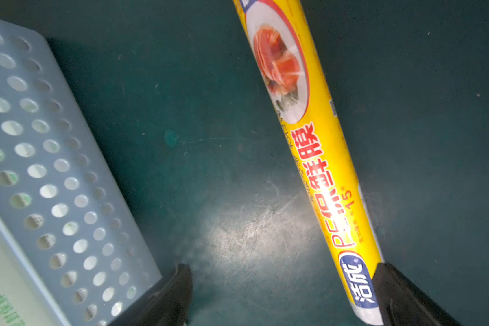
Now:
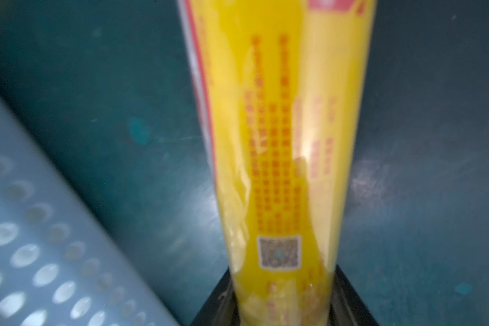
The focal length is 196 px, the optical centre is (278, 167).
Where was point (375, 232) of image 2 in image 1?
hidden
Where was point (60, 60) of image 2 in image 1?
[131, 101]
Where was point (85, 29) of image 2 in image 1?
[150, 85]
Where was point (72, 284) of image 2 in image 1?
[114, 243]
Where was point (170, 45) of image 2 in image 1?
[195, 90]
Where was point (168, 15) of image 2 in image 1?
[195, 77]
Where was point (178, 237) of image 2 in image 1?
[187, 215]
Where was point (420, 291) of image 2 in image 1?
hidden
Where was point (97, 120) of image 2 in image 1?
[145, 133]
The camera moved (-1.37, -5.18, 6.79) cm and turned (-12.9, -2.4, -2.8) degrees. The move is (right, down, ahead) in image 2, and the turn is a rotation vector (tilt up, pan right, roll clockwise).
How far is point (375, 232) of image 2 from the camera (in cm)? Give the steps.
Match in image 1: hidden, so can't triangulate
Depth: about 11.1 cm
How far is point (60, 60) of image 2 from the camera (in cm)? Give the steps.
Match in image 1: (131, 101)
Lens distortion: small, but non-square pixels can throw off triangulation
Depth: about 9.8 cm
